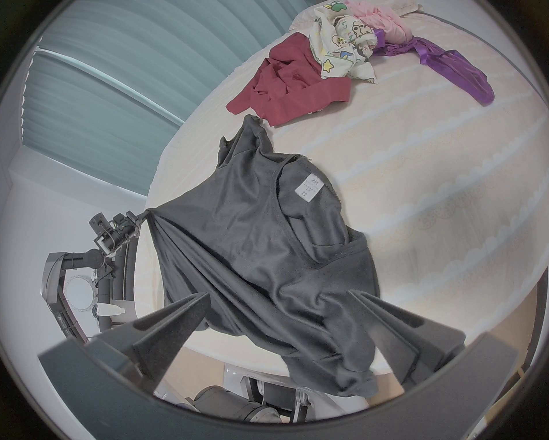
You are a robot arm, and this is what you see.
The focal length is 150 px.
the spot at column 232, row 169 range from camera:
27.6 centimetres
camera depth of the spot at column 354, row 339:
11.0 centimetres
the spot at column 338, row 172 camera range:
18.3 centimetres
the spot at column 386, row 153 camera range:
15.1 centimetres
the spot at column 387, row 228 depth:
13.5 centimetres
